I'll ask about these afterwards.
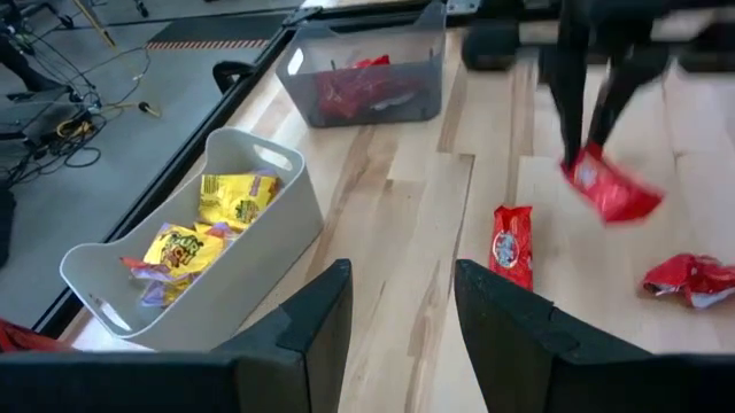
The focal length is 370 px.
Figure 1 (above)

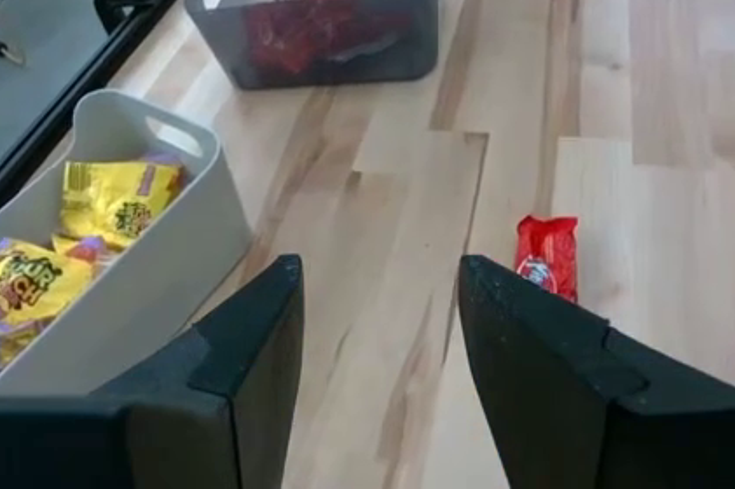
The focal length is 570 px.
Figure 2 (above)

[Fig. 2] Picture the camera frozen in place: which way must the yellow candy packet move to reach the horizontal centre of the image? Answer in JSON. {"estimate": "right"}
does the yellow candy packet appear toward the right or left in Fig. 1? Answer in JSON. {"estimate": "left"}
